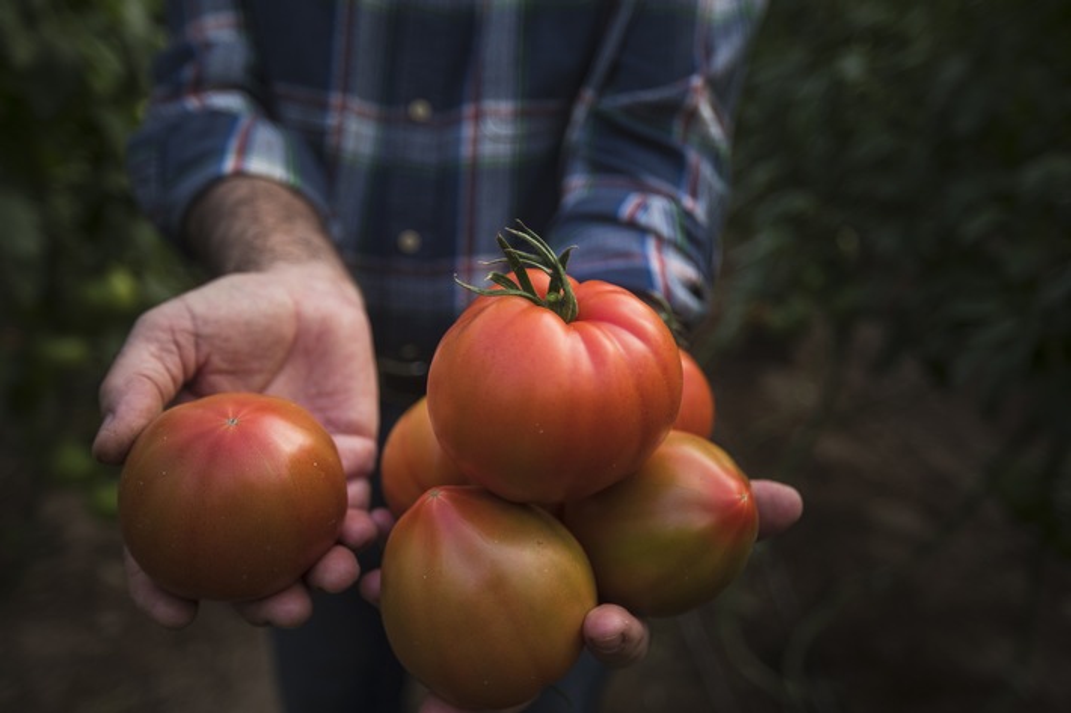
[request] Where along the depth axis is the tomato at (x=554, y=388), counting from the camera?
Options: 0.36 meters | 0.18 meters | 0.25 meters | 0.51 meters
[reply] 0.51 meters
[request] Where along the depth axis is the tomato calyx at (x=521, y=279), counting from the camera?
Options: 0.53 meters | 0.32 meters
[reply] 0.53 meters
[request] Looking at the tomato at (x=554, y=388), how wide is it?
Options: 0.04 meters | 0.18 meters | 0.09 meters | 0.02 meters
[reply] 0.09 meters
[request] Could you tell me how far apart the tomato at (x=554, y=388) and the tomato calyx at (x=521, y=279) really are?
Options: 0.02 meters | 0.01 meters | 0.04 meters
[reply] 0.04 meters
